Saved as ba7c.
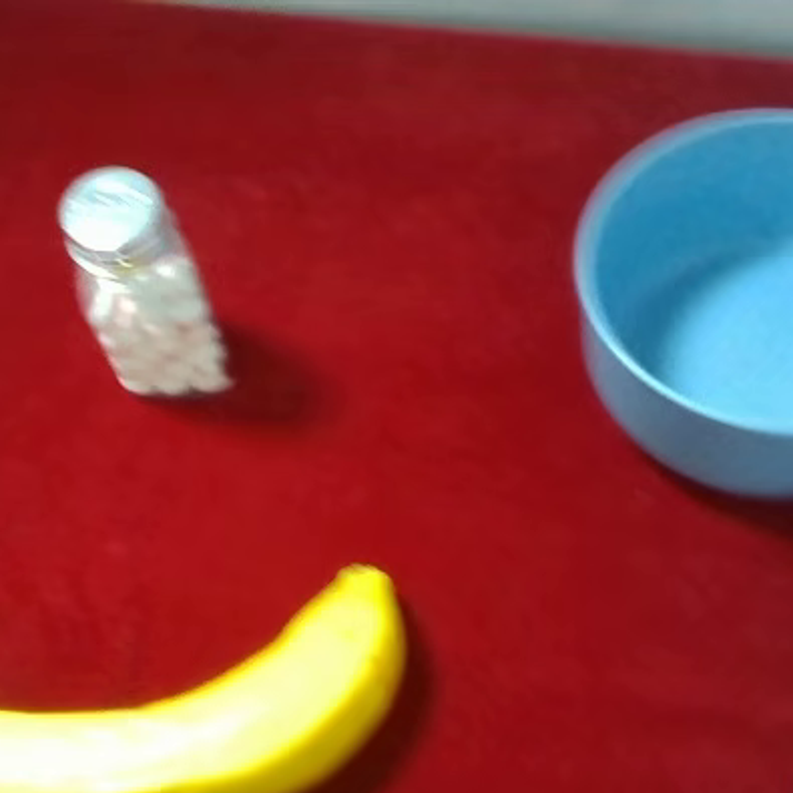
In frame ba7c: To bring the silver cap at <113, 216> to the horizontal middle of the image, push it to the right.
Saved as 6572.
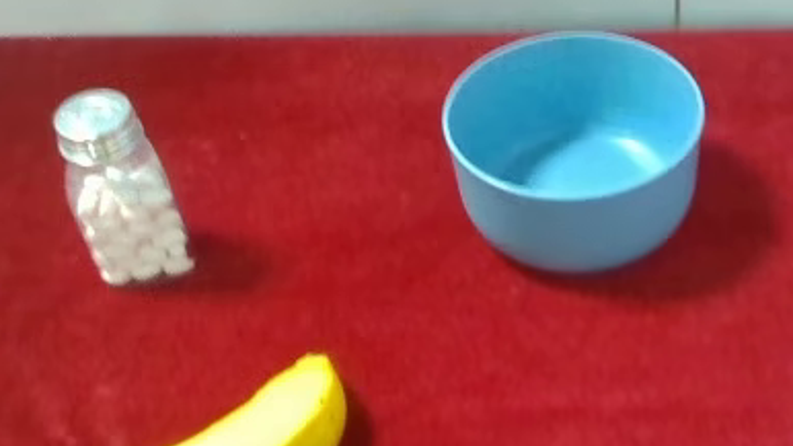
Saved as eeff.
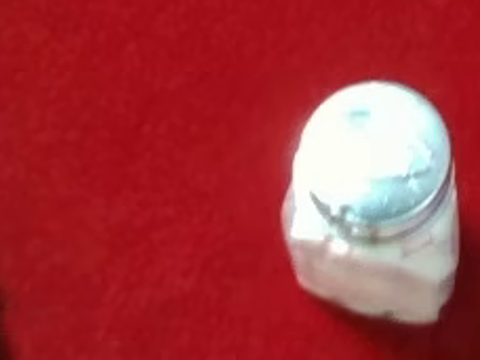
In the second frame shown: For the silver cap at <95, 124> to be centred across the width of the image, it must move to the right.
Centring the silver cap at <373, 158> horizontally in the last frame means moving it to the left.
